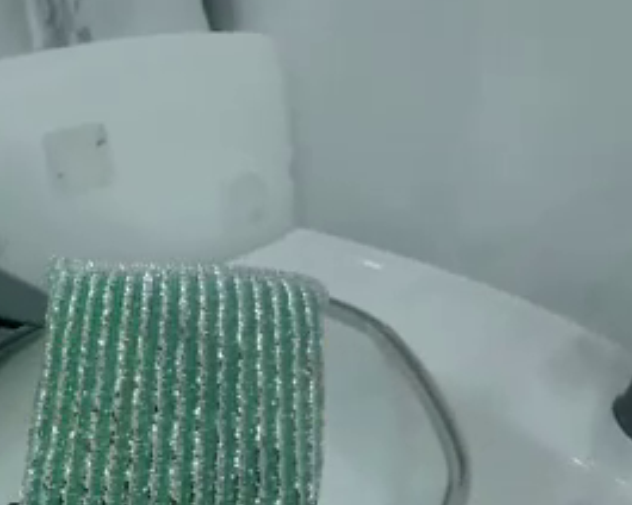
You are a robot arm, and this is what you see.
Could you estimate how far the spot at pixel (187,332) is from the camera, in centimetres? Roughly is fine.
9 centimetres
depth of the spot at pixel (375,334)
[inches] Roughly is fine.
10 inches
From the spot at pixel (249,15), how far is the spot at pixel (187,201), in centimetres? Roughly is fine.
26 centimetres
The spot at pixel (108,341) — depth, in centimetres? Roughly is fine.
8 centimetres
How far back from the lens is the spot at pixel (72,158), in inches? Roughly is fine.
11 inches
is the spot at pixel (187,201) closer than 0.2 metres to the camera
no
